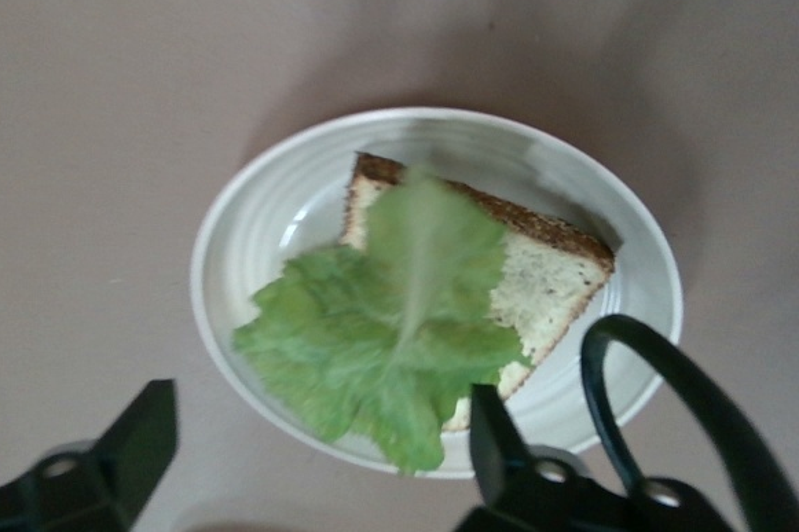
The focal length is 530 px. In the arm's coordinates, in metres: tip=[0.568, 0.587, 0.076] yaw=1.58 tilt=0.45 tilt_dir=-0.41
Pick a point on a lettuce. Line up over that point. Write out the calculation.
Lettuce: pixel (369, 340)
Going straight down, the gripper lands at: (351, 315)
Error right in the picture ≈ 0.008 m
Error up in the picture ≈ -0.005 m
Picture right, in the arm's axes = (cos(yaw), sin(yaw)) = (cos(1.58), sin(1.58)) = (-0.009, 1.000)
Picture up, in the arm's axes = (-sin(yaw), cos(yaw)) = (-1.000, -0.009)
Move = error right * picture right + error up * picture up = 0.008 * (-0.009, 1.000) + (-0.005) * (-1.000, -0.009) = (0.005, 0.008) m
Target = tip + move = (0.568, 0.587) + (0.005, 0.008) = (0.573, 0.595) m
Length of the move = sqrt(0.005^2 + 0.008^2) = 0.009 m
Already lined up (within 0.02 m)? 0.009 < 0.02, so yes
